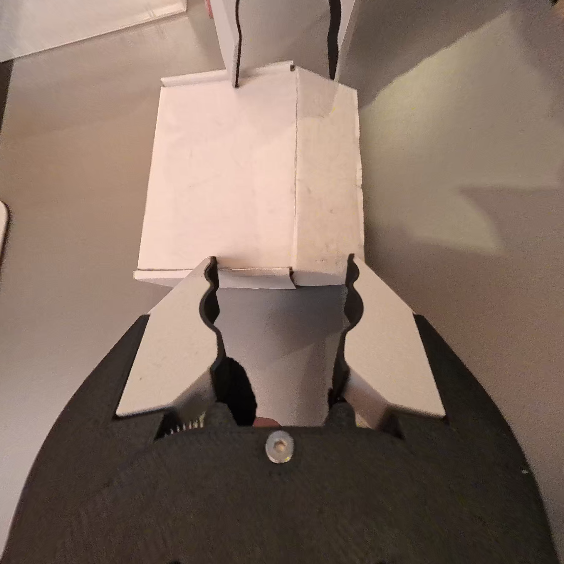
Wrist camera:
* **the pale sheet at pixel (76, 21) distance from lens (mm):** 268
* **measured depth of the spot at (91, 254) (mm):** 228
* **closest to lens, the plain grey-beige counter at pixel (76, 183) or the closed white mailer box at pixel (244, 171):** closed white mailer box
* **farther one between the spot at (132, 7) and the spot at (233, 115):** spot at (132, 7)
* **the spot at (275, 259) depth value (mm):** 146
